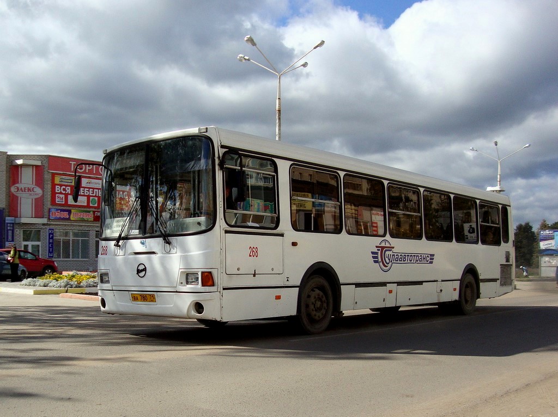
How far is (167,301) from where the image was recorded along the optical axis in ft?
27.3

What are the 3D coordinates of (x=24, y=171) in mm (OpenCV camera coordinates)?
(-18208, -2674, 42156)

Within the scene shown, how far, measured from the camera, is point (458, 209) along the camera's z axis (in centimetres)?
1445

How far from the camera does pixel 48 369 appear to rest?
677cm

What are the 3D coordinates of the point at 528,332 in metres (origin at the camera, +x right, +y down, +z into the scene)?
(4.79, 2.39, 11.30)

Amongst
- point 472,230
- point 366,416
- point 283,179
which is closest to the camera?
point 366,416

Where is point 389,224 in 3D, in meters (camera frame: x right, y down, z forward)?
(2.22, 0.31, 11.85)

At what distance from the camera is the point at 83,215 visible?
44.4 meters

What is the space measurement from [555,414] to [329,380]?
2277 mm

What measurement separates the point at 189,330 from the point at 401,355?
4.14 m

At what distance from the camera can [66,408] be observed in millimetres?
5094

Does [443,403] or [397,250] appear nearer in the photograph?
[443,403]

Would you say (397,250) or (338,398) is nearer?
(338,398)

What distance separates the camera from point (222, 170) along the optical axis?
831 centimetres

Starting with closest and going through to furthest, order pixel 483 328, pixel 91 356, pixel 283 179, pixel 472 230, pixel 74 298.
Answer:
pixel 91 356 < pixel 283 179 < pixel 483 328 < pixel 472 230 < pixel 74 298

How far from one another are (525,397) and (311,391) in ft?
7.25

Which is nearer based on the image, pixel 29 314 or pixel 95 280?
pixel 29 314

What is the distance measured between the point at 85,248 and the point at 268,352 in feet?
128

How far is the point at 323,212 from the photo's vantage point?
33.4 feet

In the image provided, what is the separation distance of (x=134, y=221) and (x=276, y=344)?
114 inches

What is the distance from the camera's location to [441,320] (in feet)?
44.4

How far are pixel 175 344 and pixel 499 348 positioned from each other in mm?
5024

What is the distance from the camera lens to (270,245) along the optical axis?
29.4 ft
